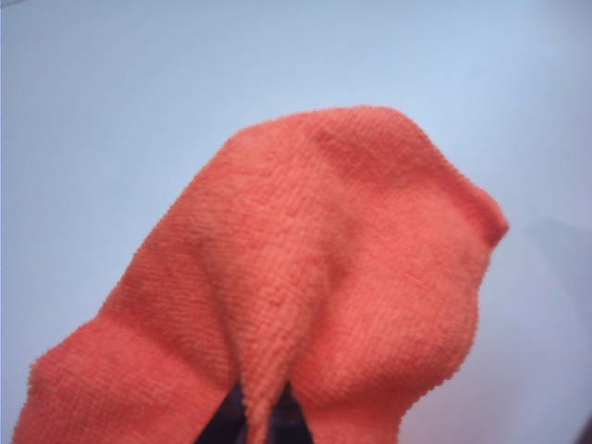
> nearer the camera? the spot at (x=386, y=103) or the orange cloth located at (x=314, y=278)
the orange cloth located at (x=314, y=278)
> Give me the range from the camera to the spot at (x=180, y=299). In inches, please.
4.3 inches
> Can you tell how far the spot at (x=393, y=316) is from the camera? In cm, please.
11.3 centimeters
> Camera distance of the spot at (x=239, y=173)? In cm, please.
11.2 centimeters
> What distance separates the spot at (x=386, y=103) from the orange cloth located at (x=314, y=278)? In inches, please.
10.6 inches
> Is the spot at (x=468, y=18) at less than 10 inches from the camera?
no
